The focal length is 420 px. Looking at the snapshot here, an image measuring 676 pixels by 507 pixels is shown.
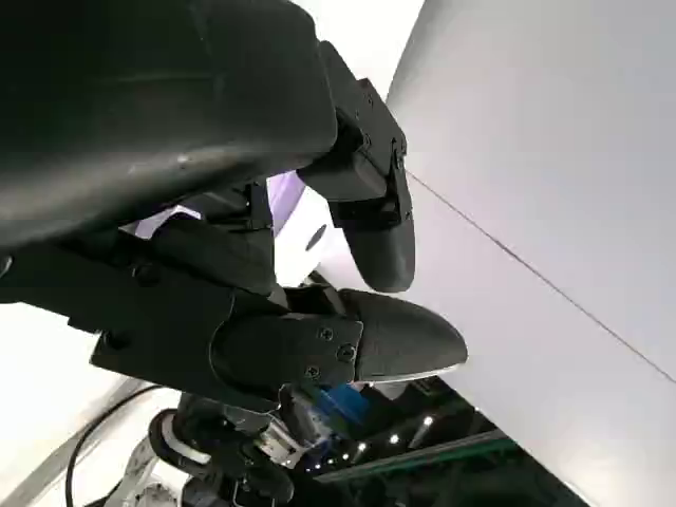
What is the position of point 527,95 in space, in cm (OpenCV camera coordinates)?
(20.2, -17.6, 45.3)

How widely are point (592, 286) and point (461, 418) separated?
8.747ft

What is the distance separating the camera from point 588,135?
443 millimetres

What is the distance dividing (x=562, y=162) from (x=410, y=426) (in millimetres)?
3105

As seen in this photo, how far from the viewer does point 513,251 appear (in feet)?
1.904

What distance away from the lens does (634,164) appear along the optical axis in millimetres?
435

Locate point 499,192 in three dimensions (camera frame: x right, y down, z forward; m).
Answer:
(0.201, -0.081, 0.539)

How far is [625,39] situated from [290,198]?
1.126 feet

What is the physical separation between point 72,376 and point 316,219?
37.6 cm

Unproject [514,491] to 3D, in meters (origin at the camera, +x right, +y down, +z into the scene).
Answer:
(1.078, 1.497, 2.593)

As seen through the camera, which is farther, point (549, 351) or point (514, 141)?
point (549, 351)

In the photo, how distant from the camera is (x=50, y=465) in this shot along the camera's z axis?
37.3 centimetres

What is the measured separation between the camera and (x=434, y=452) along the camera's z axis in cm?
306.7

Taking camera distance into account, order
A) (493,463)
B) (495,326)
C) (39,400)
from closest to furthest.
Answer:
1. (39,400)
2. (495,326)
3. (493,463)

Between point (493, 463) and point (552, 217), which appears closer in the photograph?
point (552, 217)

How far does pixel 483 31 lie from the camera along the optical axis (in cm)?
44.1

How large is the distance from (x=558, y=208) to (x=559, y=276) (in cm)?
10.6

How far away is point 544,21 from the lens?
0.406 metres

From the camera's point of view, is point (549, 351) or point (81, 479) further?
point (549, 351)

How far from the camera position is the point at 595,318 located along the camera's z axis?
572 mm

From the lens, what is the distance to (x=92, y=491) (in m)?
0.544

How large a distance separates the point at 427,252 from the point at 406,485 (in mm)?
3390

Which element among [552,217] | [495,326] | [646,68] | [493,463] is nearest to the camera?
[646,68]
